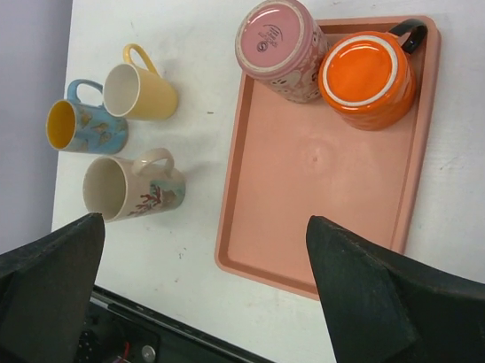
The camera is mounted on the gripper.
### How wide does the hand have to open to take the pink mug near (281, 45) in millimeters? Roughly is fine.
94 millimetres

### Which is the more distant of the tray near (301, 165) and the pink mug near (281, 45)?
The tray

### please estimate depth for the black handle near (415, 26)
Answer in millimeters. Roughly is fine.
349 millimetres

